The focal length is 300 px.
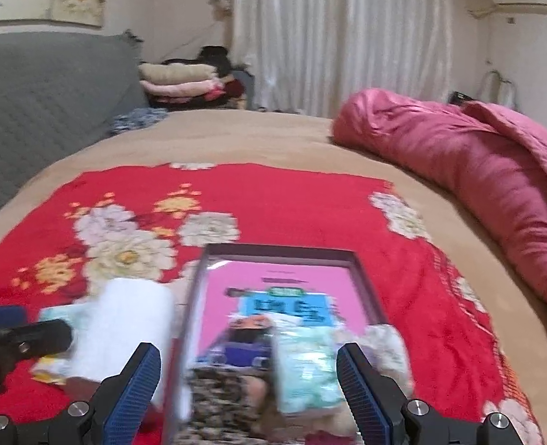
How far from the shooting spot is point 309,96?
2693 mm

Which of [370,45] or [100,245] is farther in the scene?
[370,45]

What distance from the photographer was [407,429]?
0.212 ft

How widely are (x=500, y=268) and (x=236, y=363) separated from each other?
584 mm

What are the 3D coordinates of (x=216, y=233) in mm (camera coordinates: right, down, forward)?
(-99, 18, 520)

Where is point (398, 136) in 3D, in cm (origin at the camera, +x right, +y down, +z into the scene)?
(44.4, -31.8, 98.0)

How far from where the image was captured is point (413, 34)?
2352 millimetres

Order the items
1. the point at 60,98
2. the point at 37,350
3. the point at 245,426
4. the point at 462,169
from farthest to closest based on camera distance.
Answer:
the point at 60,98
the point at 462,169
the point at 245,426
the point at 37,350

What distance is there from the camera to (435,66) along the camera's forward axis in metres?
2.51

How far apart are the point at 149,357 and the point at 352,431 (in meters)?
0.19

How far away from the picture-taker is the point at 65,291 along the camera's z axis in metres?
0.35

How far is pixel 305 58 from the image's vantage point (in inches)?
99.01

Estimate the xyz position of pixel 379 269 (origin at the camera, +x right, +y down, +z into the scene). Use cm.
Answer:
(17.0, 7.0, 45.4)

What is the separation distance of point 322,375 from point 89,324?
21.0 cm

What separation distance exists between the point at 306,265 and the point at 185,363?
233 mm

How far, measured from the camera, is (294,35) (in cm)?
240.4

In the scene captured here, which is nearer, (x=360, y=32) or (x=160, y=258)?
(x=160, y=258)

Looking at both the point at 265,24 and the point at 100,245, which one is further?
the point at 265,24

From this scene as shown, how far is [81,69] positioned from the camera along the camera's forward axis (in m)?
1.05

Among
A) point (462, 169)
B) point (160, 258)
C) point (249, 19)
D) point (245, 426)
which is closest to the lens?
point (245, 426)

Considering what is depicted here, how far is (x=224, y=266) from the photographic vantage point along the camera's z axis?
41.7 cm

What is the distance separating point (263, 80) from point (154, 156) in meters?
2.08

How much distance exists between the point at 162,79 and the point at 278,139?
112.5 cm
